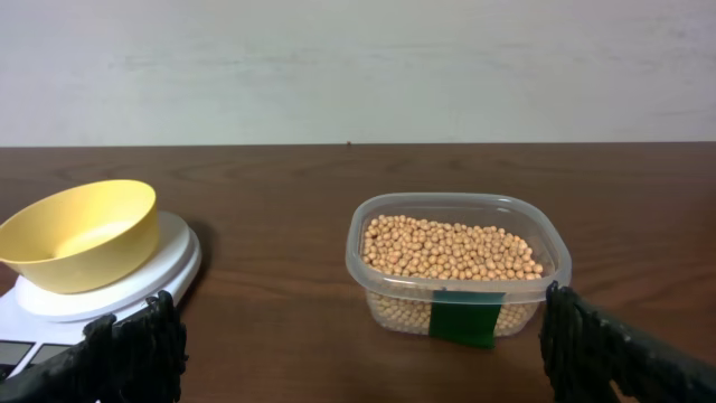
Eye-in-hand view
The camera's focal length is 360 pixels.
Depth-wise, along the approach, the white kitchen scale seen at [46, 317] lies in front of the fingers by 5.8in.
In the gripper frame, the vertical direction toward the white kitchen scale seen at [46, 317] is down.
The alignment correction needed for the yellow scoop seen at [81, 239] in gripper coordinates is 10.3in to the left and 4.1in down.
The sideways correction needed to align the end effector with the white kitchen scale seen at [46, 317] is 9.7in to the left.
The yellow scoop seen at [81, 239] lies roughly 14.1in from the fingertips.
